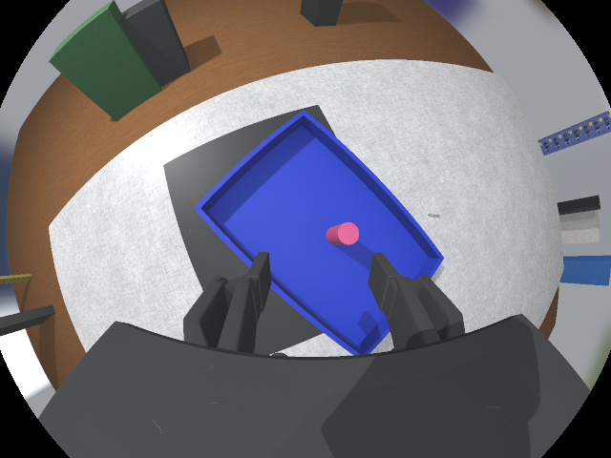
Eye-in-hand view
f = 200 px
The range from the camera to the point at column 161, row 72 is 95.6 cm.
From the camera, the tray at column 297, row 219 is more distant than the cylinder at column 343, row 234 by 5.6 cm.
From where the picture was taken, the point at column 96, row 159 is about 98.5 cm away.
